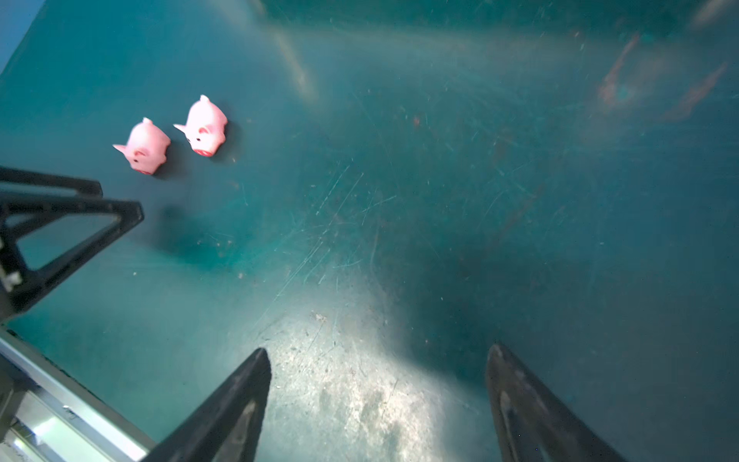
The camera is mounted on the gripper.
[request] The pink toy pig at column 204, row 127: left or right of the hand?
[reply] left
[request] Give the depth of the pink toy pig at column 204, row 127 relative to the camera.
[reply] 0.238 m
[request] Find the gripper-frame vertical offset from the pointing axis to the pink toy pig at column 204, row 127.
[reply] up by 0.046 m
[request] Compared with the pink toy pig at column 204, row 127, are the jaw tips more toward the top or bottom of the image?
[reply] bottom
